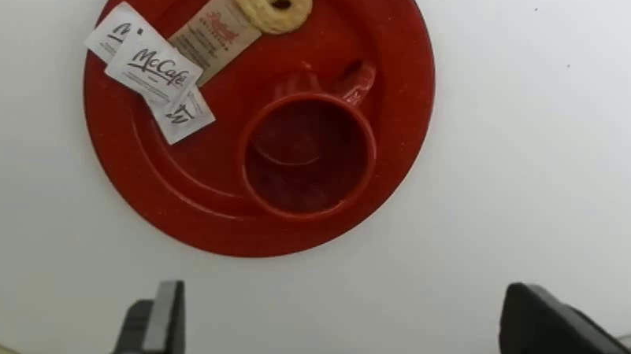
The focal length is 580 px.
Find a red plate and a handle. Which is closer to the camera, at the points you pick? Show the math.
Red plate: pixel (176, 180), depth: about 48.3 cm
Handle: pixel (351, 88), depth: about 39.2 cm
Comparison: 39.2 < 48.3
Closer: handle
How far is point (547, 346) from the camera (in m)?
0.140
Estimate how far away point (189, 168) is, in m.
0.481
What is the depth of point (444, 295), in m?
0.530
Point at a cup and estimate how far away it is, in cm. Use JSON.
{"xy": [306, 141], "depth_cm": 46.1}
